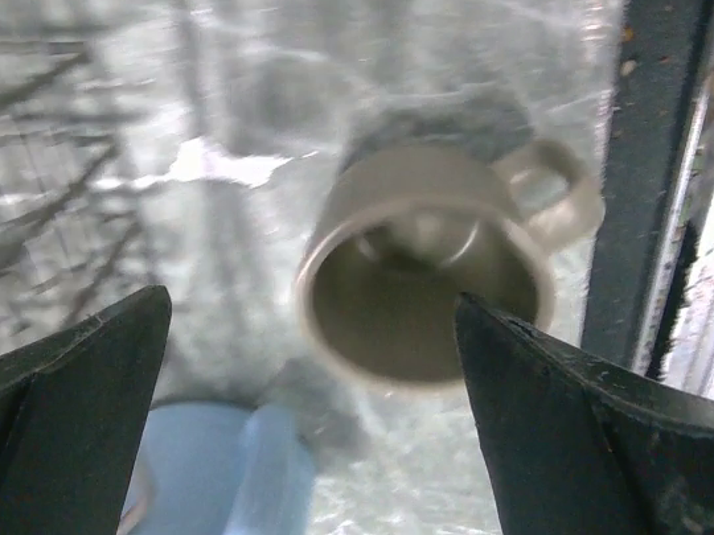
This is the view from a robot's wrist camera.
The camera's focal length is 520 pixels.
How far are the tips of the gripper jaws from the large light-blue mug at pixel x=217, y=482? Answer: 0.115 meters
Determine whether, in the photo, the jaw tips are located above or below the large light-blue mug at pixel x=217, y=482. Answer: above
